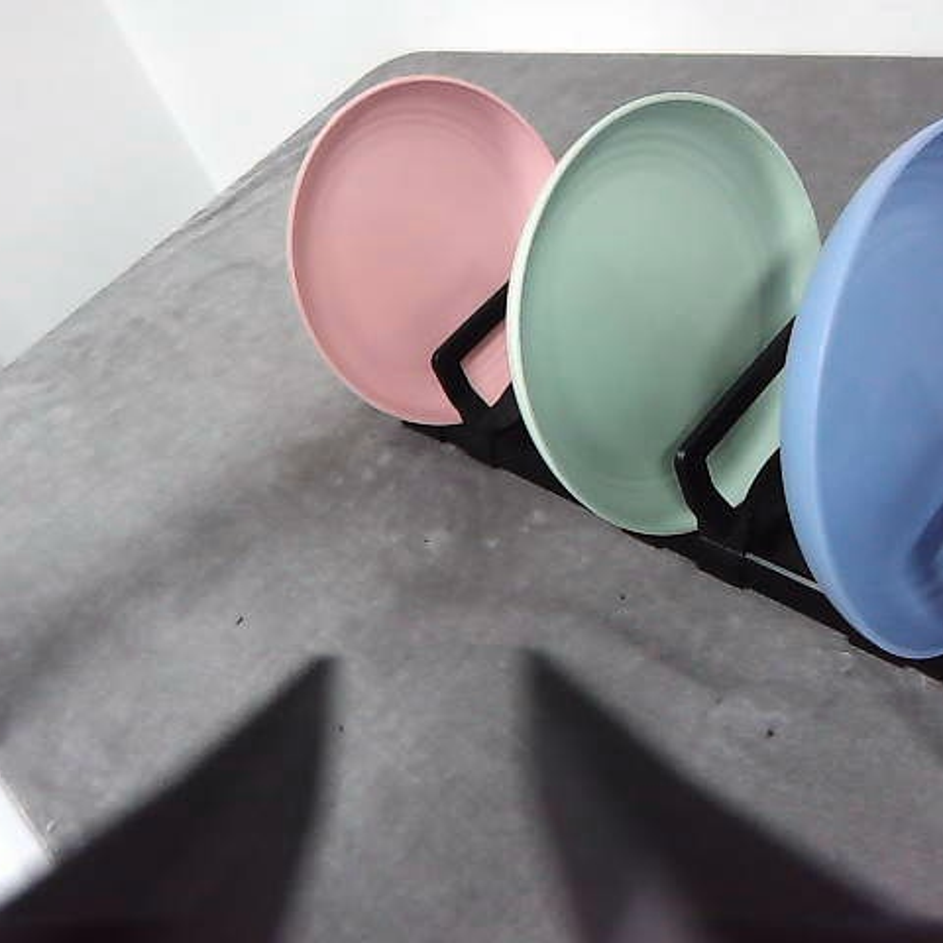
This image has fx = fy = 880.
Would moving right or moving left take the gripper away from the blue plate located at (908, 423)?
left
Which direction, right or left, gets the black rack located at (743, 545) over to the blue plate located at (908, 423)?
right
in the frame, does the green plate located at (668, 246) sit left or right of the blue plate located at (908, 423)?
left
